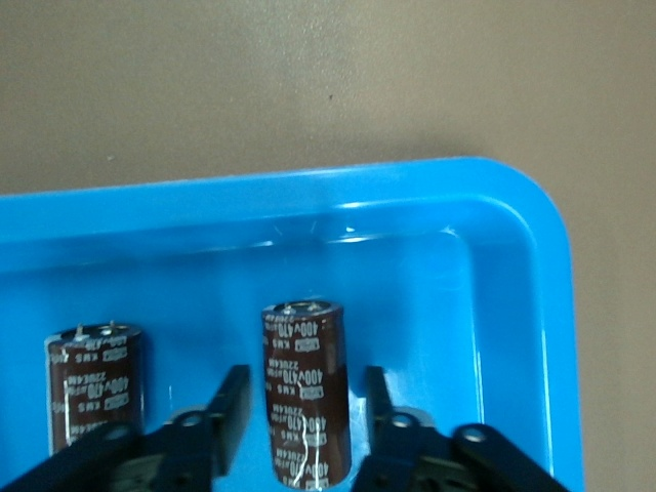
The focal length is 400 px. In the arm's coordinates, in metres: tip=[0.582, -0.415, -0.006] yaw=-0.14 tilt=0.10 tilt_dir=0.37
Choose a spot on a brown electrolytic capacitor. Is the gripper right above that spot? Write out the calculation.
Brown electrolytic capacitor: pixel (305, 390)
Spot straight below the gripper: (306, 400)
Offset right in the image ≈ -0.001 m
Offset up in the image ≈ 0.018 m
Image right, in the arm's axes = (cos(yaw), sin(yaw)) = (cos(-0.14), sin(-0.14)) = (0.990, -0.140)
Image up, in the arm's axes = (-sin(yaw), cos(yaw)) = (0.140, 0.990)
Move = offset right · image right + offset up · image up = -0.001 · (0.990, -0.140) + 0.018 · (0.140, 0.990) = (0.002, 0.018) m
New position = tip + move = (0.582, -0.415) + (0.002, 0.018) = (0.584, -0.397) m
Distance to move = √(0.002² + 0.018²) = 0.018 m
Lined up (within 0.02 m)? 0.018 < 0.02, so yes
